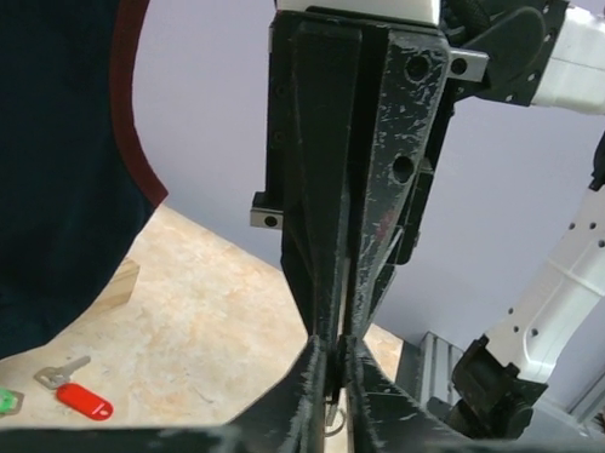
**Does dragging the silver key @ column 51, row 377 rightward take it away from the middle of the image?**
No.

**Taking leftward in the camera view as positive, is the sideways position of the red tag @ column 69, row 394 minus that of the gripper positive or negative?**
Positive.

